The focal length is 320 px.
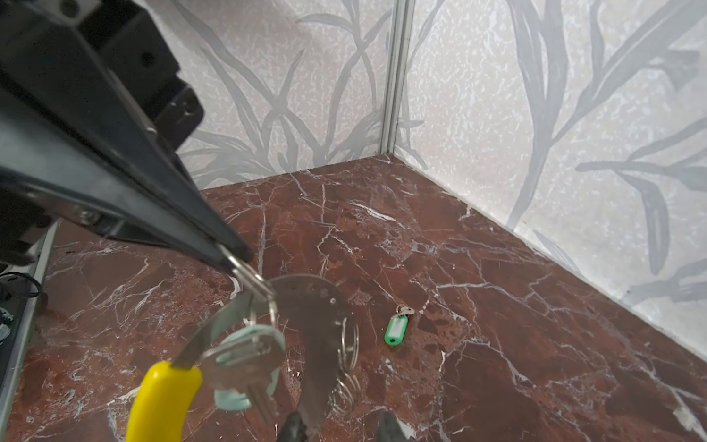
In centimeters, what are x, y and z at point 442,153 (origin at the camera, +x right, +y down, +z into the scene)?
(19.9, -14.1, 75.0)

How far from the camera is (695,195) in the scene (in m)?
0.41

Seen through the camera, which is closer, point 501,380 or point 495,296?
point 501,380

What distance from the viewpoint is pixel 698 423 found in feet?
1.09

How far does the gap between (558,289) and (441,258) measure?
0.553 ft

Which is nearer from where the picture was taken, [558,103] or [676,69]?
[676,69]

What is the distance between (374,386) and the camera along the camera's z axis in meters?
0.33

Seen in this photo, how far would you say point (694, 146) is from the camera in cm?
40.9

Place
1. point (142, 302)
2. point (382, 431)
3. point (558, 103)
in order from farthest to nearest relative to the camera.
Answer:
point (558, 103) > point (142, 302) > point (382, 431)

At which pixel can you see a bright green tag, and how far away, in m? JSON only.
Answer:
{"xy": [397, 328], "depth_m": 0.390}

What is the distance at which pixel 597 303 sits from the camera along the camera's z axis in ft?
1.51

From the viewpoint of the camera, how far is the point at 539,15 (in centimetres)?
52.8

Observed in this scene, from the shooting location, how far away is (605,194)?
49.3 centimetres

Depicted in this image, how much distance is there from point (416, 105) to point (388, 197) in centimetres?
25.9

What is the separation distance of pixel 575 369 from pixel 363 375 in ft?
0.81

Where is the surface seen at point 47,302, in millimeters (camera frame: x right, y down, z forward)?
(-398, 100, 387)

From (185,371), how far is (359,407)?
0.26 meters

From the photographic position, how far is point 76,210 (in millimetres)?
110
